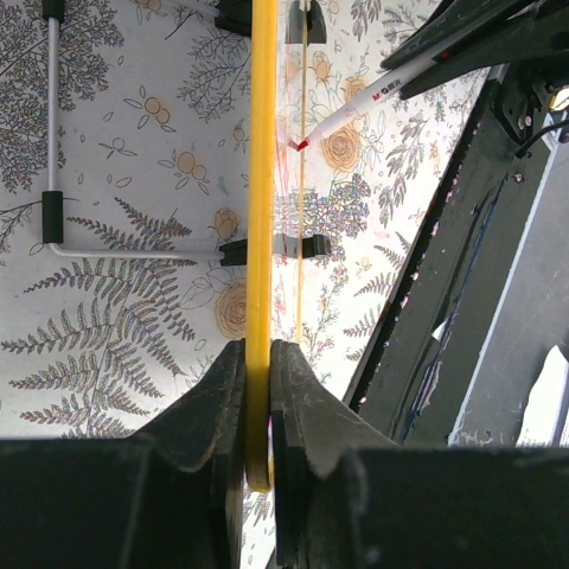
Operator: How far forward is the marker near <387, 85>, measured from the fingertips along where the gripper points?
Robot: 15.1cm
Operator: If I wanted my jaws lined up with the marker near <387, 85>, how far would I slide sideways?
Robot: right: 5.7cm
